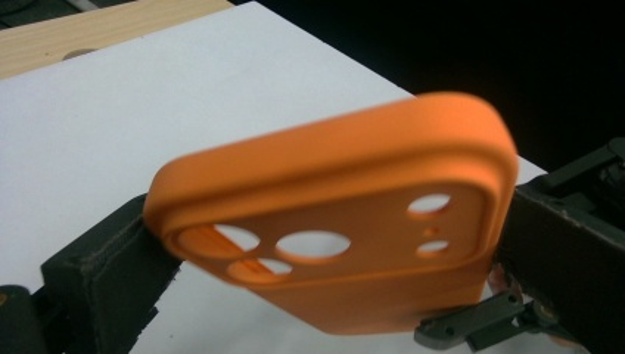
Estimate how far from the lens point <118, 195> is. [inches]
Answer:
8.8 inches
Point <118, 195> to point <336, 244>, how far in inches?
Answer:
6.5 inches
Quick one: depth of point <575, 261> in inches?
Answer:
2.6 inches
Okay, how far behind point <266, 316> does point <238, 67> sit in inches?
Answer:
6.3 inches
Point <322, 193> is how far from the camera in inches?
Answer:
2.4 inches
